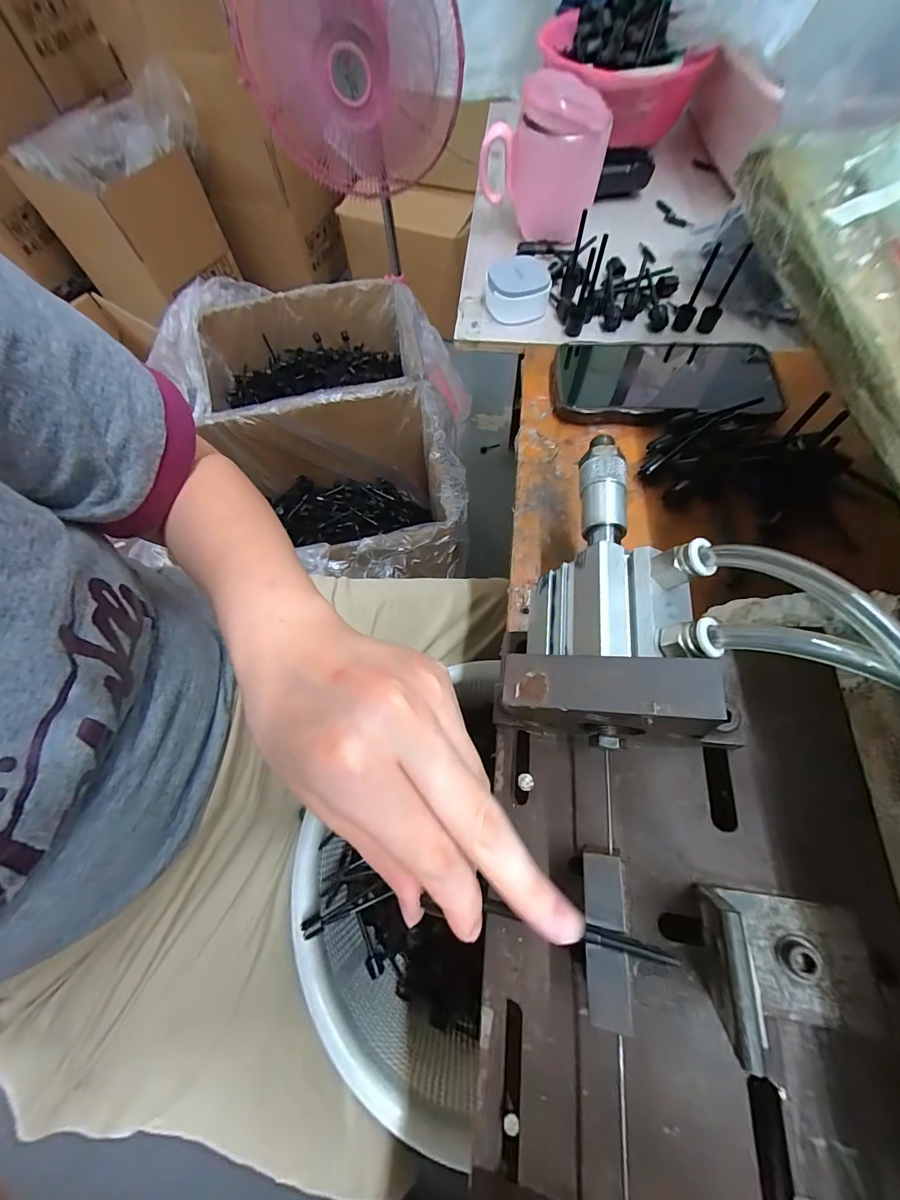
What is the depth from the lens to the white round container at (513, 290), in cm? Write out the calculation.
Edges: (517, 255), (517, 326)
Real size across the line of sight ≈ 6.4 cm
Apparent size = 326 - 255 = 71 px
Focal length ≈ 410 px
Distance from the camera = focal length · real size / apparent size = 410 · 6.4 / 71 = 37.0 cm
